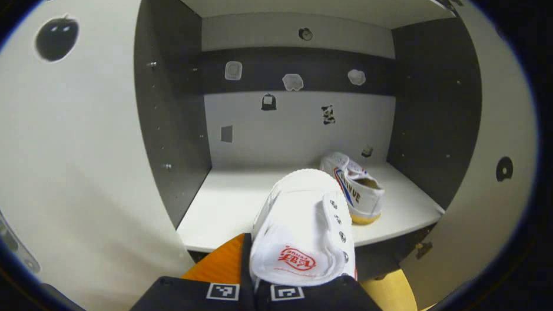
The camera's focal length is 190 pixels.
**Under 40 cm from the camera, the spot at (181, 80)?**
Yep.

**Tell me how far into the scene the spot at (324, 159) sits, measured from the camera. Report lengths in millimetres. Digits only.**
438

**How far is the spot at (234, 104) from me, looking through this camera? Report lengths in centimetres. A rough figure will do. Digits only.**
42

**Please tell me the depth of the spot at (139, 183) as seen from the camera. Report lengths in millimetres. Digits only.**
147

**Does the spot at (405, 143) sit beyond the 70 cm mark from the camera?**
Nope.

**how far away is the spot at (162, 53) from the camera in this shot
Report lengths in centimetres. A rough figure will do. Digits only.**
18

